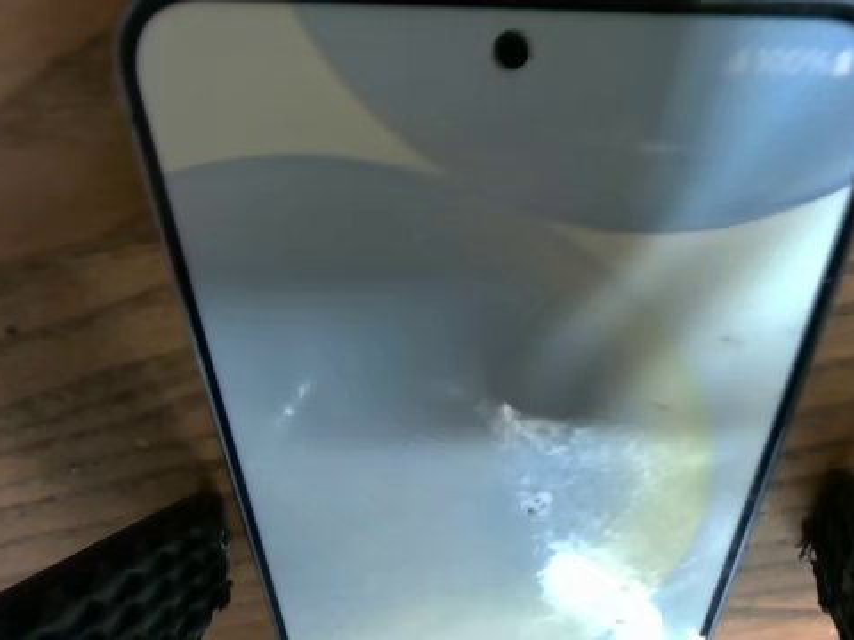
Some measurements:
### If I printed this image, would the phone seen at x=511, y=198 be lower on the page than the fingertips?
no

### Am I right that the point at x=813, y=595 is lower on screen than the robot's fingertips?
yes

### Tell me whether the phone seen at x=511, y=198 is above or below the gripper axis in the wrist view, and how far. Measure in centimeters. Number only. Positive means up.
+5.7

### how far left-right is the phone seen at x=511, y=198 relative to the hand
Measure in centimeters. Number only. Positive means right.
+0.2

